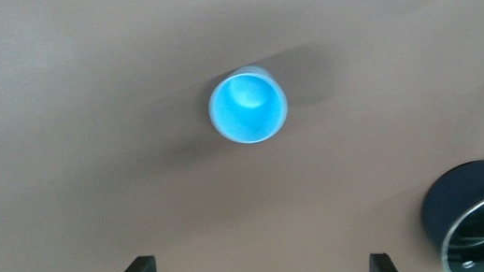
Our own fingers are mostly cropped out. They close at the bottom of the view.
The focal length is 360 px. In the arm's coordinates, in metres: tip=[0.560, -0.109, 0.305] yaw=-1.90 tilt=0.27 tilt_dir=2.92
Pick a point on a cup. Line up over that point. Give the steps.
Cup: at (247, 103)
Where the gripper would land: (269, 84)
Error right in the picture: about -0.029 m
Error up in the picture: about -0.025 m
Picture right, in the arm's axes = (cos(yaw), sin(yaw)) = (cos(-1.90), sin(-1.90)) = (-0.323, -0.946)
Picture up, in the arm's axes = (-sin(yaw), cos(yaw)) = (0.946, -0.323)
Move = error right * picture right + error up * picture up = -0.029 * (-0.323, -0.946) + (-0.025) * (0.946, -0.323) = (-0.014, 0.036) m
New position = tip + move = (0.560, -0.109) + (-0.014, 0.036) = (0.546, -0.073) m
Distance to move = sqrt((-0.014)^2 + 0.036^2) = 0.039 m
Lined up to begin with (within 0.02 m)? 0.039 >= 0.02, so no
